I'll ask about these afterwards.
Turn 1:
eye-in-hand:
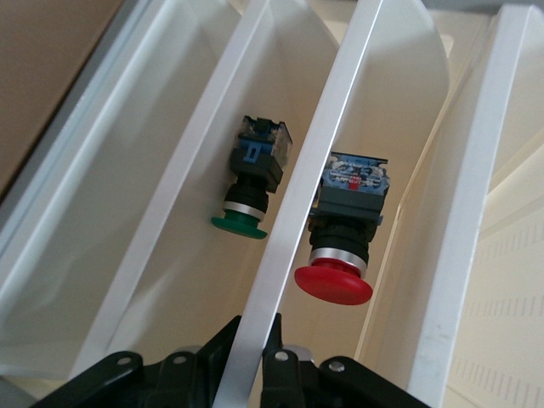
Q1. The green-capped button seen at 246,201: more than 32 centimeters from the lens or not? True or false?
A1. False

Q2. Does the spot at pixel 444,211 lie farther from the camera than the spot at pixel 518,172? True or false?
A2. False

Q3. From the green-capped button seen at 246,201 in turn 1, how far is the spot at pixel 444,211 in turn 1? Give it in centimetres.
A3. 11.2 centimeters

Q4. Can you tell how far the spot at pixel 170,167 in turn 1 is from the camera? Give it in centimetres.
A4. 16.4 centimeters

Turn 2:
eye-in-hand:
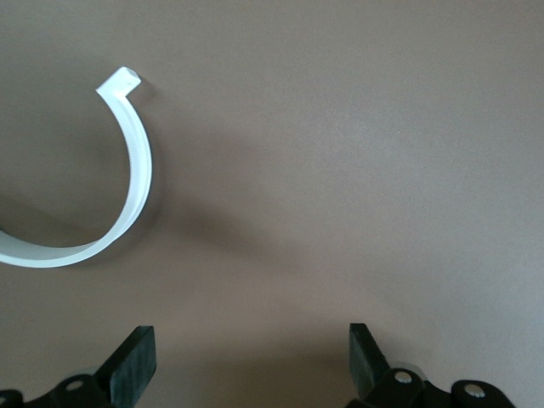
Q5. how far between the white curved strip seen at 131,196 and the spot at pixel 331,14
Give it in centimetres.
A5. 20.4 centimeters

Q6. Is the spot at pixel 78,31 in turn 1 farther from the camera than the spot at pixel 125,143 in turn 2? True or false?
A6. False

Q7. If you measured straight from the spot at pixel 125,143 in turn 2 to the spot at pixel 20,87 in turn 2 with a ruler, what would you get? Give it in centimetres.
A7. 8.3 centimeters

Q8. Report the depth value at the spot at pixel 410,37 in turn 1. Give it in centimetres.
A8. 18.6 centimeters

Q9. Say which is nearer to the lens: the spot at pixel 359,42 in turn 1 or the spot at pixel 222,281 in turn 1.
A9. The spot at pixel 359,42 in turn 1

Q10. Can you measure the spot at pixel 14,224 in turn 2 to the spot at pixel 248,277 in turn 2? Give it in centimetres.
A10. 19.6 centimeters

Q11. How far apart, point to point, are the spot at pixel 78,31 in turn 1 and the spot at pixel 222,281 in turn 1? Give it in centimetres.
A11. 18.2 centimeters

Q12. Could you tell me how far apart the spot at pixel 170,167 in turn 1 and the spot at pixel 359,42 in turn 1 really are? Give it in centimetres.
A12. 11.3 centimeters

